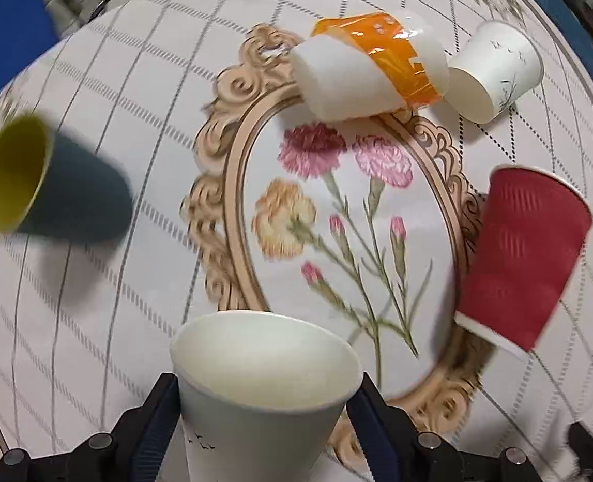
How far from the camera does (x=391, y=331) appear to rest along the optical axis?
0.695 feet

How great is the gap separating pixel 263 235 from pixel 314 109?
97mm

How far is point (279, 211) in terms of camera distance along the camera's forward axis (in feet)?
0.724

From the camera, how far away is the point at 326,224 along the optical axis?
0.724 feet

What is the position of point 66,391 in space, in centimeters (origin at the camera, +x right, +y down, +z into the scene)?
(-20.0, 12.4, 19.9)

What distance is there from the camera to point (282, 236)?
219 mm

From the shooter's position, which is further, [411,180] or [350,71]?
[411,180]

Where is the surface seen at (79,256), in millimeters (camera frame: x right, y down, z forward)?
(-175, 6, 214)

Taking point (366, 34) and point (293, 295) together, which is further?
point (293, 295)

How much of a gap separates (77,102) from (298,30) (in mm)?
215

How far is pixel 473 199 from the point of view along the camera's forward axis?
22.6 cm

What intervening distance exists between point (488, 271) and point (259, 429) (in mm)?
165

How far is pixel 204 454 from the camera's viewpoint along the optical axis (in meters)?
0.088

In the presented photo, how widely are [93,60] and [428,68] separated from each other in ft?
0.996

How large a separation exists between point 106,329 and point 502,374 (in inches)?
12.88

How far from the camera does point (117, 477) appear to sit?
5.0cm

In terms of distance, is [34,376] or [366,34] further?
[34,376]

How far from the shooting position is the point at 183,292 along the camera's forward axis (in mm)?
212

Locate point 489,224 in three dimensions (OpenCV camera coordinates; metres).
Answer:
(0.127, -0.016, 0.181)

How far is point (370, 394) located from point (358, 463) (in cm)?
15.9

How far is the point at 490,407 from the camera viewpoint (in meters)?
0.205
